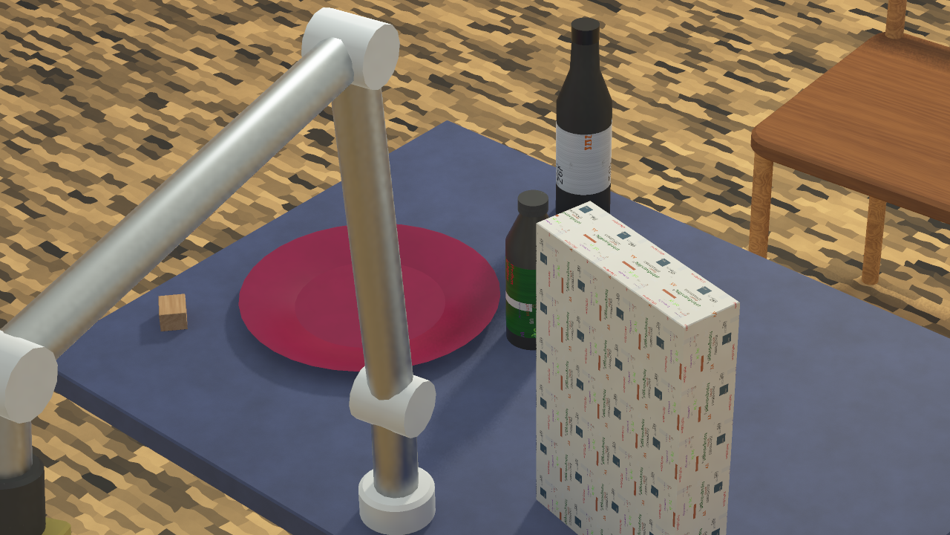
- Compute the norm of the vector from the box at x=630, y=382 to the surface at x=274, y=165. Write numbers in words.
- Two hundred thirty centimetres.
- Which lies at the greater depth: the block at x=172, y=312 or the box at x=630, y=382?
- The block.
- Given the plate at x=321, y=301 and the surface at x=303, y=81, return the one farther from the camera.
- The plate at x=321, y=301.
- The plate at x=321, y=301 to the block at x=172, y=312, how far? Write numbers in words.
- Sixteen centimetres.
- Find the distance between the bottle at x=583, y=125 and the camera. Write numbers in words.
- Two hundred thirty-nine centimetres.
